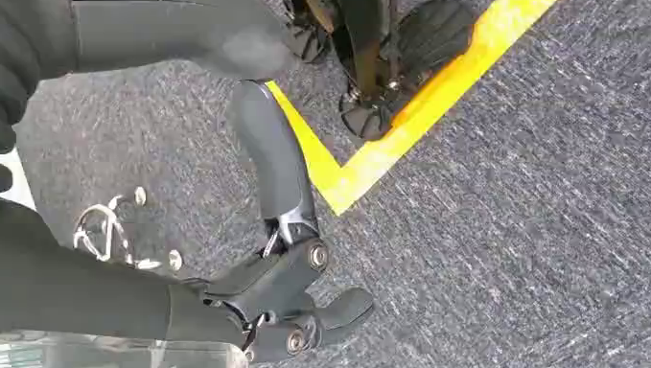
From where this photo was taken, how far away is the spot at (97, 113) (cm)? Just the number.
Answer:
117.3
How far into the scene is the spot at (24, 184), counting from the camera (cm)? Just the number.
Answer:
143.7
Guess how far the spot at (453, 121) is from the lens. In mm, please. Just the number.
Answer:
618
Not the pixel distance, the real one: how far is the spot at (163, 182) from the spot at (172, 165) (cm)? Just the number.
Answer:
5.4
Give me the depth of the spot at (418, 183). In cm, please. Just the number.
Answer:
64.5
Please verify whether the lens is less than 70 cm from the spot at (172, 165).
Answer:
no
